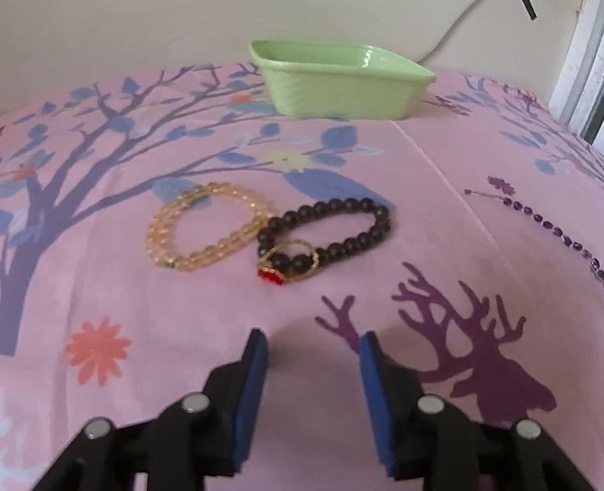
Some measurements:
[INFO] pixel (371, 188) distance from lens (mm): 211
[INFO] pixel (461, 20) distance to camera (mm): 404
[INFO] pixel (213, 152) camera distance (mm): 229
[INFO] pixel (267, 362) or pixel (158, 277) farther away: pixel (158, 277)
